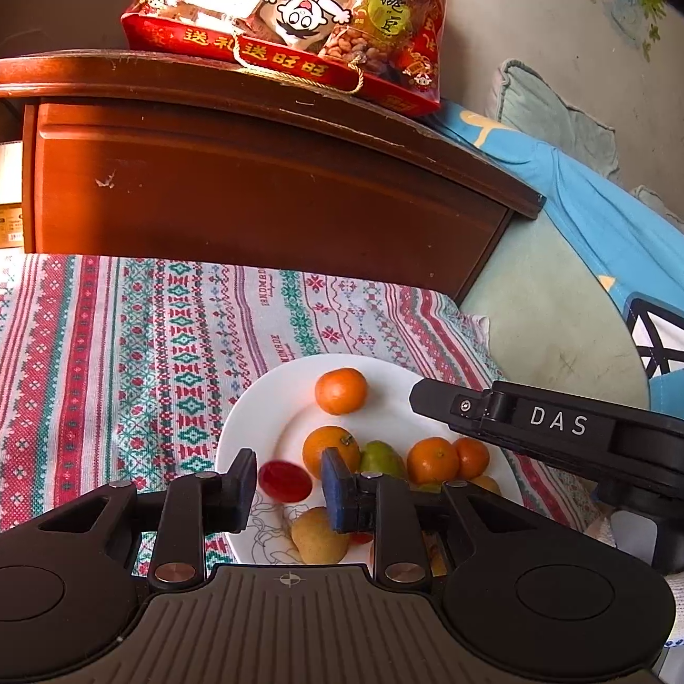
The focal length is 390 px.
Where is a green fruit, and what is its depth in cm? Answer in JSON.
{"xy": [382, 458], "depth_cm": 20.0}
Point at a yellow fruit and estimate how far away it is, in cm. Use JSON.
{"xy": [317, 537], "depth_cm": 16.0}
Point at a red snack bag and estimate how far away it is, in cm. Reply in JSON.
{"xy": [291, 42], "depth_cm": 33.6}
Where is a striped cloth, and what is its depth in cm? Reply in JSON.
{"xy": [28, 368], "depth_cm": 19.6}
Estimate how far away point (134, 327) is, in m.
0.245
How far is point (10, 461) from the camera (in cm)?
15.3
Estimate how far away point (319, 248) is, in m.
0.327
